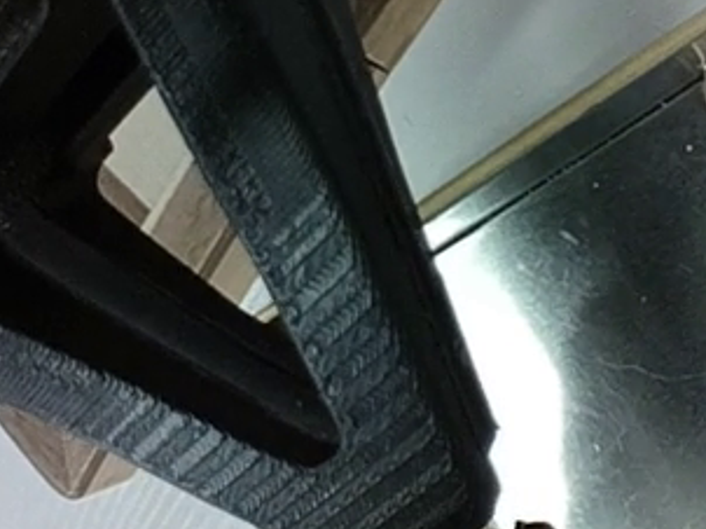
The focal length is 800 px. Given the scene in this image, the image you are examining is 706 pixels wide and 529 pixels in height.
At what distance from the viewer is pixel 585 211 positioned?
0.173 meters

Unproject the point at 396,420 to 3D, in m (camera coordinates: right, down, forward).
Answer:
(0.004, 0.014, 0.071)

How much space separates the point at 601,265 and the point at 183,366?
11.8 cm

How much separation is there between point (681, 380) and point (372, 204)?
0.125 m

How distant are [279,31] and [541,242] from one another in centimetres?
12.7

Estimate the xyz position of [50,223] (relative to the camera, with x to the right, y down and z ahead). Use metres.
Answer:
(-0.035, -0.004, 0.090)

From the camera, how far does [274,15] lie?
0.201 ft

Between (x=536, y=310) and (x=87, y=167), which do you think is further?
(x=536, y=310)

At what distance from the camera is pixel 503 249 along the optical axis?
182 millimetres

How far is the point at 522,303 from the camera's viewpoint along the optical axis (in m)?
0.181

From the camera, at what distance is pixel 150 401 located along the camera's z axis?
0.073m

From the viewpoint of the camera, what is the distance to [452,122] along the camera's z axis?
187 mm

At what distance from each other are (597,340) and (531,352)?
1.5 cm

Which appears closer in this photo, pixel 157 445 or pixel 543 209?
pixel 157 445

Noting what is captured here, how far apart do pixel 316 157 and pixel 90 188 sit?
5.0 centimetres

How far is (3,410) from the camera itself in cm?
21.8

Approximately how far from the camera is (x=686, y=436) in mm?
167

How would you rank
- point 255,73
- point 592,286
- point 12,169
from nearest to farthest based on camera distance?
1. point 255,73
2. point 12,169
3. point 592,286

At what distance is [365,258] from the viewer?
66 millimetres

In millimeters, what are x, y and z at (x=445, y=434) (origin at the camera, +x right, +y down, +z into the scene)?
(8, 15, 71)

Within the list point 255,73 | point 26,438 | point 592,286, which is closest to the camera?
point 255,73

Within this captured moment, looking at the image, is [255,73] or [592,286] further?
[592,286]
